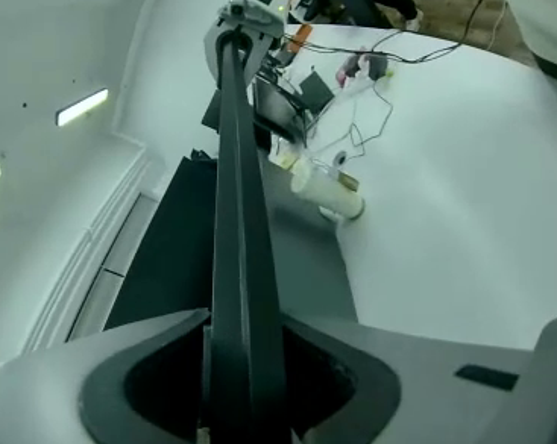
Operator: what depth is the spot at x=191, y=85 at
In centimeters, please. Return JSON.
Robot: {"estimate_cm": 340.6}
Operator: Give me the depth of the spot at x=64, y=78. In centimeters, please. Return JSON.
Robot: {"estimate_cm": 200.9}
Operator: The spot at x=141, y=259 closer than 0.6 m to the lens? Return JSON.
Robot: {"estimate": true}
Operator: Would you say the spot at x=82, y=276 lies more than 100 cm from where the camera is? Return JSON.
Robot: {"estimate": true}
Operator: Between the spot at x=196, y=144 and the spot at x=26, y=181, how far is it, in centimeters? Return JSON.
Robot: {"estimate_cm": 311.6}
